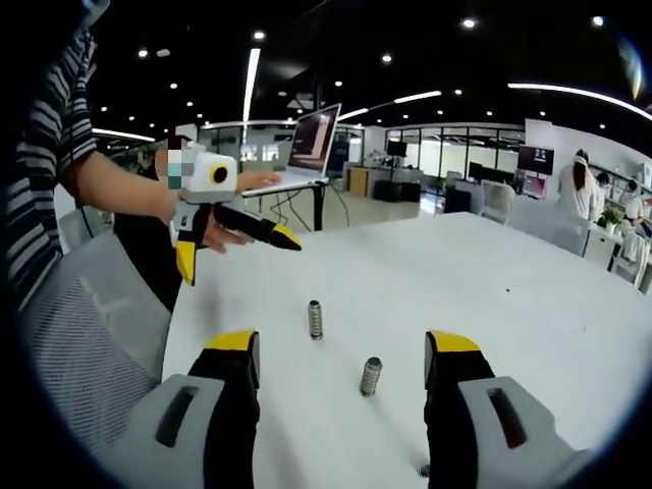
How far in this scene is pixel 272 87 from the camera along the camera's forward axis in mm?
3555

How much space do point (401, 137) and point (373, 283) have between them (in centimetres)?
603.6

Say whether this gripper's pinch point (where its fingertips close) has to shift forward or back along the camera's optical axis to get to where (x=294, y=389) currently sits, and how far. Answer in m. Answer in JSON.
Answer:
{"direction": "forward", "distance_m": 0.059}

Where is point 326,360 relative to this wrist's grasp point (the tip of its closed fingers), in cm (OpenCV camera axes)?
(-1.4, 7.8, 10.1)

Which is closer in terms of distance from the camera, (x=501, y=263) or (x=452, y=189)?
(x=501, y=263)

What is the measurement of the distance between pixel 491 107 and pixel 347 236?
17.920 feet

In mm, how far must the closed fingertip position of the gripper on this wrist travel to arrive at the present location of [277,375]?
133

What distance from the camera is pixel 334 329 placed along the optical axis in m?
0.277

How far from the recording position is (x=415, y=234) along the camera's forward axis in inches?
25.59

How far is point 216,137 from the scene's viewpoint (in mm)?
4483

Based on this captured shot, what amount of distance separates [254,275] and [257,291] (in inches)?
2.36

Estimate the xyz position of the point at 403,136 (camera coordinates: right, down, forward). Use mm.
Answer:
(1925, -2948, 5328)

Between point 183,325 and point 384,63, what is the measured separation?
433.4 cm

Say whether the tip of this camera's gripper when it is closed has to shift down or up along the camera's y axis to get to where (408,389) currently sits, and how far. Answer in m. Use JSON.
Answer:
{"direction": "down", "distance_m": 0.096}

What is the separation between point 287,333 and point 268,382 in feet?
0.269

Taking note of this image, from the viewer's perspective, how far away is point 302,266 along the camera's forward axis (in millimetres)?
449

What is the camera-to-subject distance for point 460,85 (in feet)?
9.535

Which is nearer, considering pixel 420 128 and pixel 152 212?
pixel 152 212

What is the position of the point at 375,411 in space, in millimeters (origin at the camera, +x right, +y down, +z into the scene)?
(39, 165, 159)

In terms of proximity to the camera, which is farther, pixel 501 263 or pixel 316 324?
pixel 501 263

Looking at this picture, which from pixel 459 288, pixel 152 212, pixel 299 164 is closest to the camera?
pixel 152 212

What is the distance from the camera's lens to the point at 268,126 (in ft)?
15.536

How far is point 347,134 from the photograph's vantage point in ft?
17.303

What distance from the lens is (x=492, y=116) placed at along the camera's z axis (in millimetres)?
3692

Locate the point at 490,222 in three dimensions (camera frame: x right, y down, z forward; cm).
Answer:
(75.9, -9.1, 85.6)

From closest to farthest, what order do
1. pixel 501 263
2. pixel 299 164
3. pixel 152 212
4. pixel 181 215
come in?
pixel 181 215
pixel 152 212
pixel 501 263
pixel 299 164

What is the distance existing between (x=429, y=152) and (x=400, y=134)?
93.2cm
